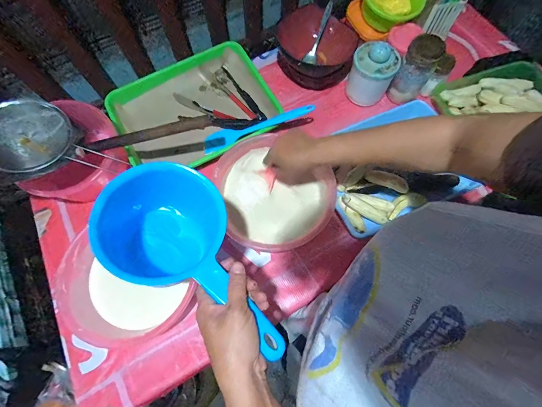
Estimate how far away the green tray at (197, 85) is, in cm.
66.3
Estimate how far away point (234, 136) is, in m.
0.624
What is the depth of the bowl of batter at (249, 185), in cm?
56.8
